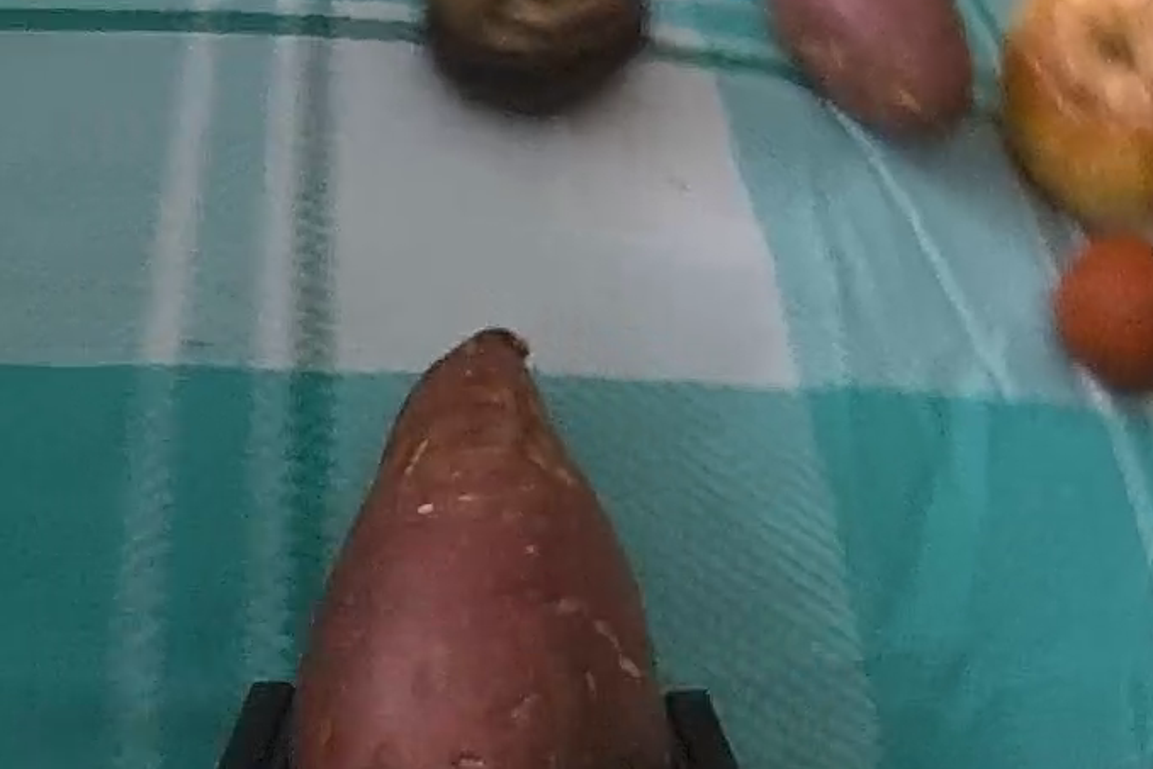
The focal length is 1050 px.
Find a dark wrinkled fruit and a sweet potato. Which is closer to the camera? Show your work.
Dark wrinkled fruit: at (528, 24), depth ≈ 17.1 cm
Sweet potato: at (481, 713), depth ≈ 9.5 cm
Comparison: 9.5 < 17.1
Closer: sweet potato
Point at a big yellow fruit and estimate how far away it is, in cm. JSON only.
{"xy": [1141, 55], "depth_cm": 16.7}
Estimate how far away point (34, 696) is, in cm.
12.3
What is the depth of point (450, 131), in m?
0.181
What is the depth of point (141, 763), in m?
0.122
